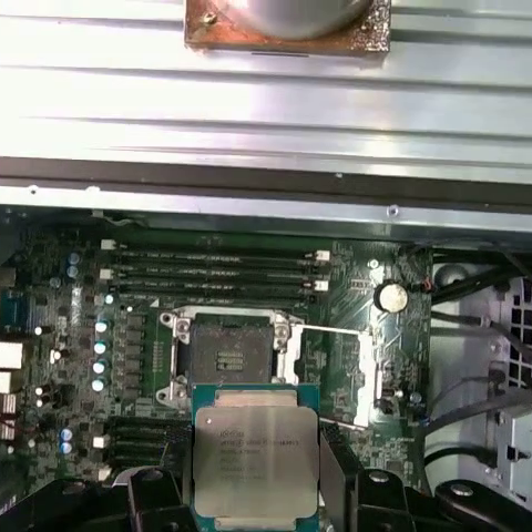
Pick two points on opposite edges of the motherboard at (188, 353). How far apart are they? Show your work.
Physical span ≈ 28.6 cm
Edges: (22, 355), (428, 351)
Span in pixels = √((428 - 22)² + (355 - 351)²) = 406 px
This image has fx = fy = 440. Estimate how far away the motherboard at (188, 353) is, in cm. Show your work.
Distance = focal length × physical span / span in pixels = 440 × 28.6 / 406 = 31.0 cm
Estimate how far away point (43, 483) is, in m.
0.314
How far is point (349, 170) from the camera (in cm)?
16.7
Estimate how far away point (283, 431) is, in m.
0.151
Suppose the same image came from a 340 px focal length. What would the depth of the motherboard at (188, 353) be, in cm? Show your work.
Distance = focal length × physical span / span in pixels = 340 × 28.6 / 406 = 24.0 cm
